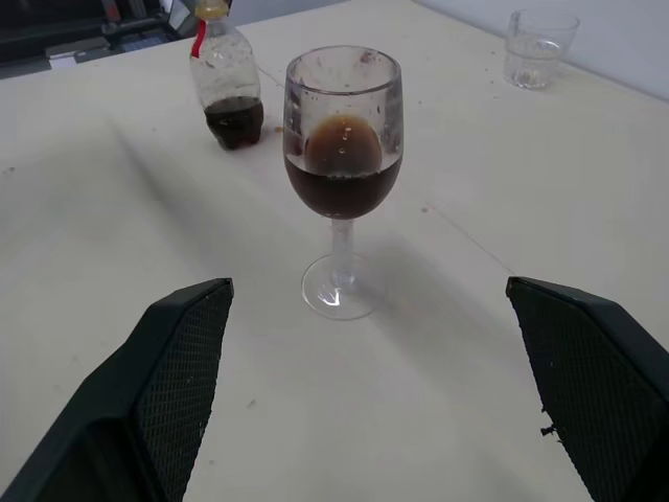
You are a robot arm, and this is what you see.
Q: How far away from the viewer does the spot at pixel <458, 386> sit?
[a] 483 millimeters [b] 267 millimeters
A: b
Q: Estimate the real-world distance between the spot at pixel <168, 484> and the spot at pixel <117, 186>.
[a] 205 millimeters [b] 418 millimeters
A: b
Q: Estimate how far from the lens the spot at pixel <117, 186> is.
[a] 691 millimeters [b] 1130 millimeters [c] 1848 millimeters [d] 423 millimeters
A: d
Q: Would the spot at pixel <266, 433> be farther from the viewpoint than the spot at pixel <168, 484>?
[a] No [b] Yes
A: b
Q: Distance of the spot at pixel <547, 310> from the lens?
[a] 286 millimeters [b] 156 millimeters [c] 46 millimeters [d] 85 millimeters
A: d
Q: So how much further back is the spot at pixel <518, 95> than the spot at pixel <586, 360>, then?
[a] 121 millimeters [b] 61 millimeters [c] 468 millimeters [d] 238 millimeters
A: c
